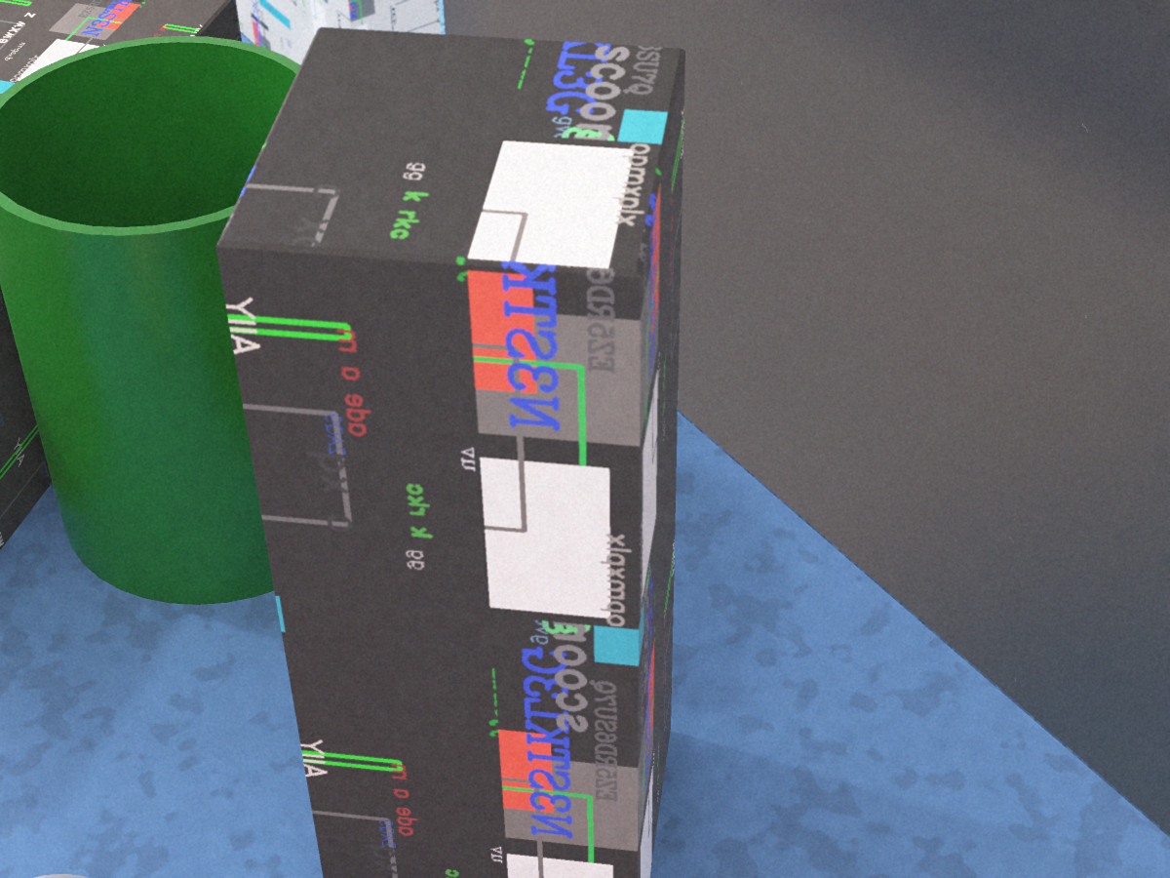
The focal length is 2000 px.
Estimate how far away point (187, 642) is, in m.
0.496
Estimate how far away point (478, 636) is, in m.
0.360
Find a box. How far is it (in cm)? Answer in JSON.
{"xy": [469, 442], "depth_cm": 32.9}
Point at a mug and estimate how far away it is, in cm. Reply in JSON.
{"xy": [138, 302], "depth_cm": 44.1}
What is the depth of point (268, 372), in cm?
32.5
